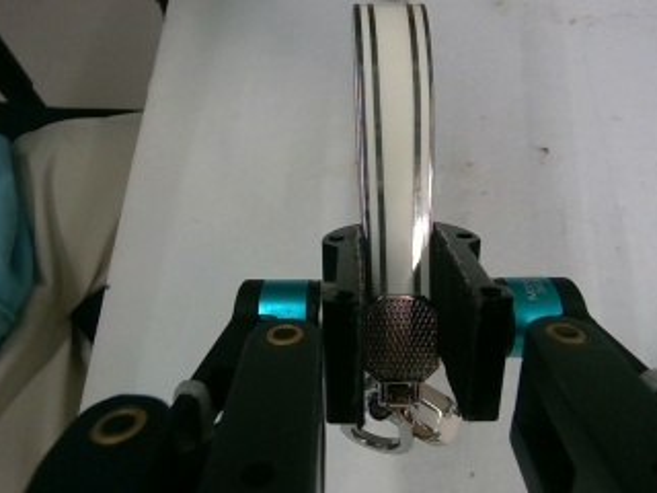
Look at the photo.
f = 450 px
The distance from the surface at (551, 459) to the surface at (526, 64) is 302mm.
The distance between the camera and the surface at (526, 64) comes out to 299mm.
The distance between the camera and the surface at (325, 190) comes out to 271mm.
